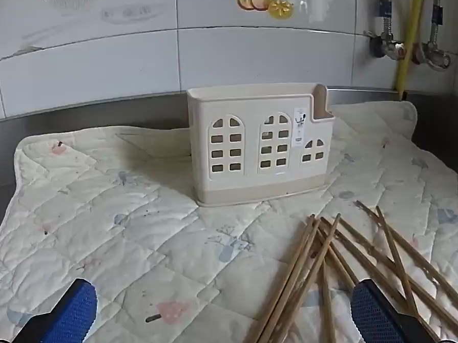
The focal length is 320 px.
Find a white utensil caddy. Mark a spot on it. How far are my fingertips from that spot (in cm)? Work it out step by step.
Where the fingertips would meet: pixel (223, 275), depth ≈ 13.1 cm
White utensil caddy: pixel (262, 140), depth ≈ 38.1 cm
Forward = object depth − fingertip depth = 38.1 − 13.1 = 25.0 cm
Right of the fingertips ≈ 4.6 cm
Down from the fingertips ≈ -10.0 cm
Straight-line distance = √(forward² + right² + down²) = √(25.0² + 4.6² + (-10.0)²) = 27.3 cm
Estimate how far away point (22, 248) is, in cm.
33.1
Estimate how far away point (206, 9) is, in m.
0.452
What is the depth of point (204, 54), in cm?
49.1
